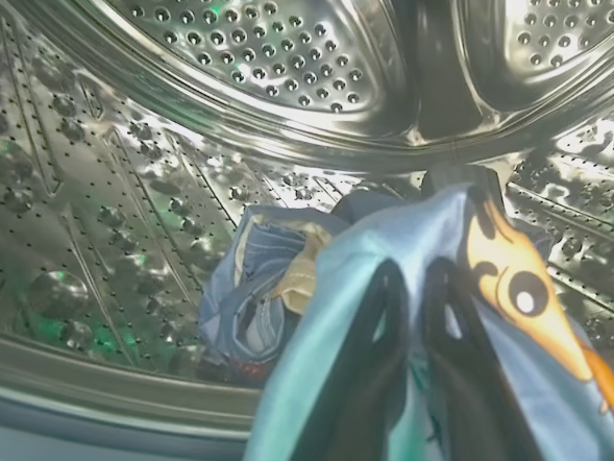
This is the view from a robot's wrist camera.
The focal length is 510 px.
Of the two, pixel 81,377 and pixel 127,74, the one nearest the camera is pixel 81,377.
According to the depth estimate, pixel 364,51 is 377 mm from the camera.
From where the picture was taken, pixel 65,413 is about 182 mm away.
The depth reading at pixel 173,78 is 413 mm.
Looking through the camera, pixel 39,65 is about 354 mm away.
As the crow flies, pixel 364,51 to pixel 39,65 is 207 mm.
